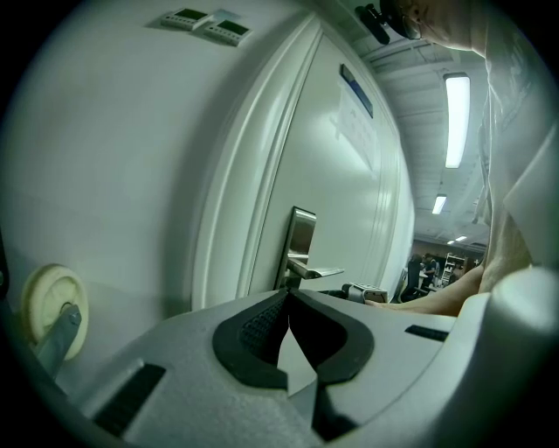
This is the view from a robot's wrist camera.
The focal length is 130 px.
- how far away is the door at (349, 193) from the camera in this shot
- Roughly 0.404 meters.
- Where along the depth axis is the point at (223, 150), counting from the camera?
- Roughly 0.157 meters.
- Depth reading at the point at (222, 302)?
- Roughly 0.198 meters.
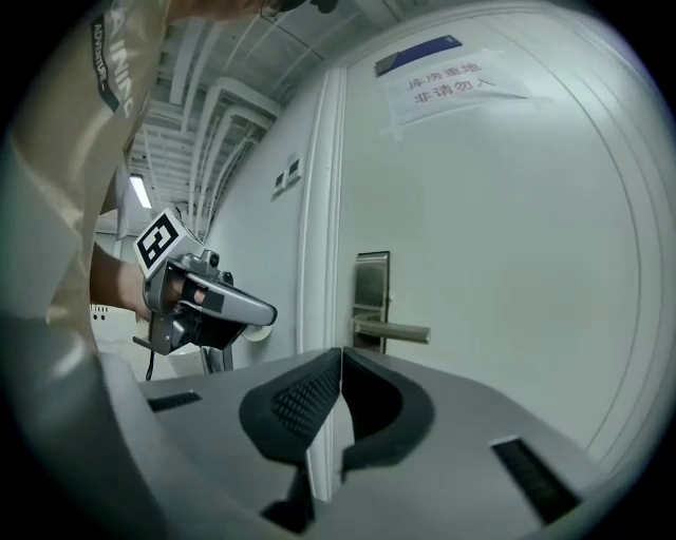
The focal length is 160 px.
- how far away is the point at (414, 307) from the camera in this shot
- Roughly 0.244 meters.
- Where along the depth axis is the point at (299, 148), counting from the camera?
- Roughly 0.531 meters.
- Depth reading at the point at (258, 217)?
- Roughly 0.737 meters.
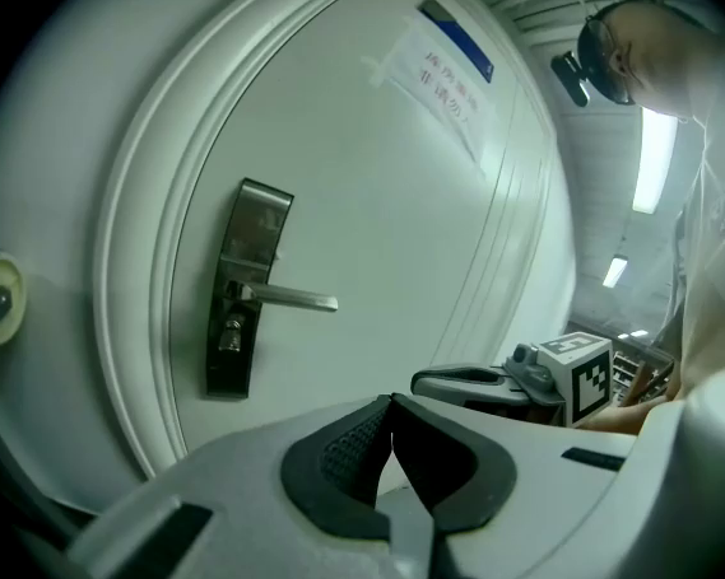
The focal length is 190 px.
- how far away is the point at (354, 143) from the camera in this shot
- Roughly 0.263 meters.
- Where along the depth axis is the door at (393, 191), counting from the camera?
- Roughly 0.313 meters.
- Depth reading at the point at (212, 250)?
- Roughly 0.220 meters.
